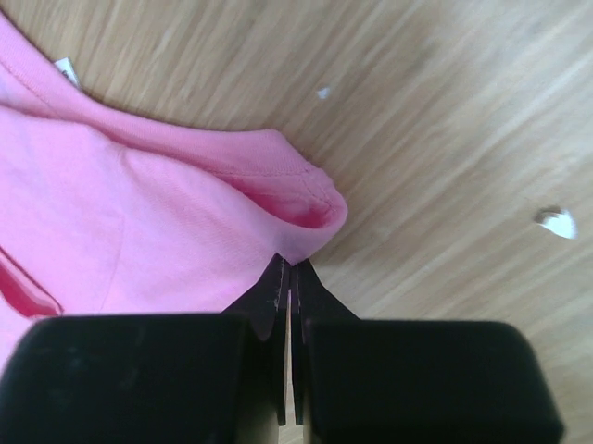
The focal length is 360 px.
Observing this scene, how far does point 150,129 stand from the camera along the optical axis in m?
0.15

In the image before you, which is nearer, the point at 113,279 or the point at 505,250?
the point at 505,250

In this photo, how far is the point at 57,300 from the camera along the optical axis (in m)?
0.20

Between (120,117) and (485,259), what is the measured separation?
153 mm

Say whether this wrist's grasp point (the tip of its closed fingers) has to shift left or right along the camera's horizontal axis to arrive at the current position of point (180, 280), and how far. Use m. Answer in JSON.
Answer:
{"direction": "left", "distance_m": 0.053}

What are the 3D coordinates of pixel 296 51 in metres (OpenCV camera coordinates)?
(-0.001, -0.057, 0.121)

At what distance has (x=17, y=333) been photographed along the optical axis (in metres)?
0.22

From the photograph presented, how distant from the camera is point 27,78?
151 mm

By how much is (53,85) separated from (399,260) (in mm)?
159

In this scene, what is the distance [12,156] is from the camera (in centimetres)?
16.4

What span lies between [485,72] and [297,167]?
2.66 inches

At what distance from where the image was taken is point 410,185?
128mm

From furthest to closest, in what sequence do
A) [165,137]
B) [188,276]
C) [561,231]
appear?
[188,276] → [165,137] → [561,231]

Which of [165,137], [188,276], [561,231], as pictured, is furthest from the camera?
[188,276]

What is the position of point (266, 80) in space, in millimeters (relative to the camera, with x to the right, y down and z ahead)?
(-11, -50, 128)

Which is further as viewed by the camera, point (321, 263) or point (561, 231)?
point (321, 263)

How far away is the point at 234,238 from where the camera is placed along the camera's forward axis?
0.15 metres

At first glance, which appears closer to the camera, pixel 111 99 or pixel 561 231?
pixel 561 231

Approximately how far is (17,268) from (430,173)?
218 mm

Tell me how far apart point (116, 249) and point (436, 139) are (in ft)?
0.49

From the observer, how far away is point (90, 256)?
181 mm

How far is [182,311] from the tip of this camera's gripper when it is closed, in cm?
6.8

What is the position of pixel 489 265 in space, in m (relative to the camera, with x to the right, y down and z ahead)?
(0.070, 0.016, 0.132)

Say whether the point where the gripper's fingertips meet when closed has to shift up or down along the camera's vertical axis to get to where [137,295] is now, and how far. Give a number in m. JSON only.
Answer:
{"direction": "down", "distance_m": 0.020}

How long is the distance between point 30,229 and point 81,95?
8.3 cm

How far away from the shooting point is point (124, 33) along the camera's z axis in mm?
135

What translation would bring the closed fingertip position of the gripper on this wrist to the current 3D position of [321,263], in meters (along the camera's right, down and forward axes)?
(0.013, -0.001, 0.002)
